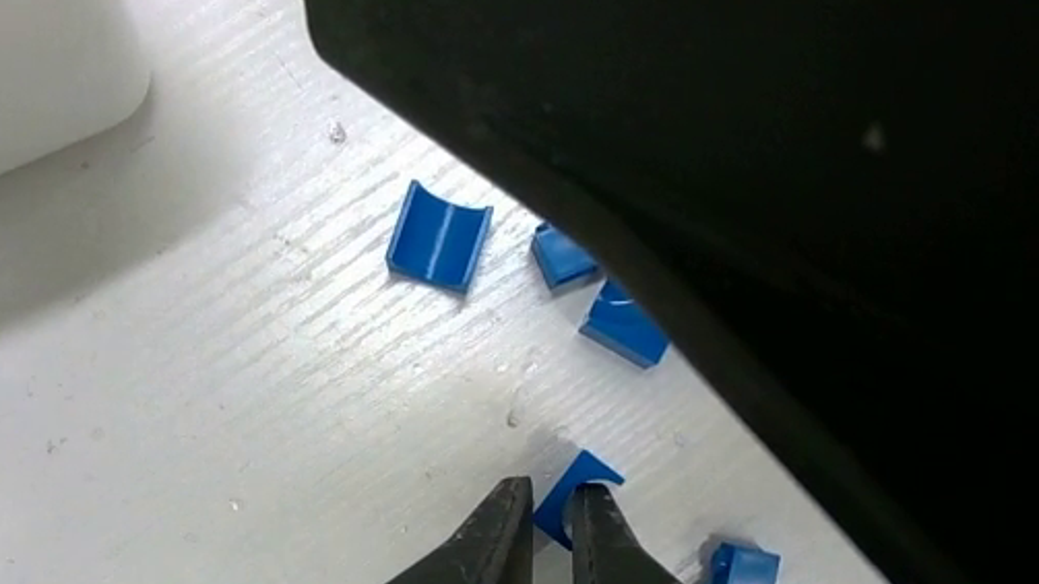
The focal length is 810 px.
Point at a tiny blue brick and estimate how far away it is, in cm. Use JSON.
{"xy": [618, 322], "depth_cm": 15.4}
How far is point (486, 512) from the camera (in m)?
0.127
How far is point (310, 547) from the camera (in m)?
0.147
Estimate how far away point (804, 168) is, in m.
0.038
